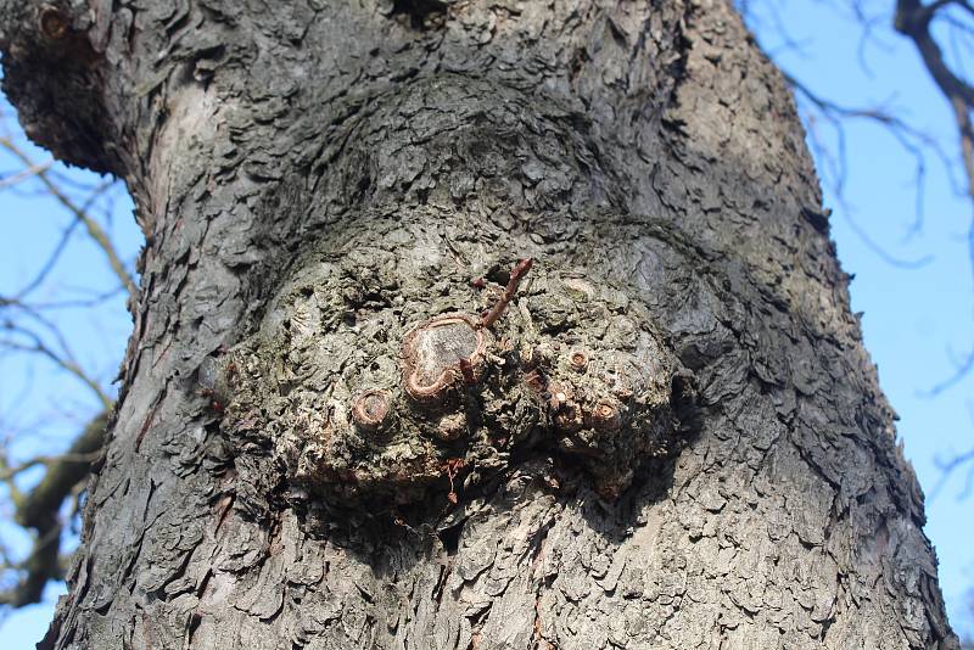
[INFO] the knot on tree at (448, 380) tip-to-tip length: 370 millimeters
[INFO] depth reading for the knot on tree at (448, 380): 1023 millimeters
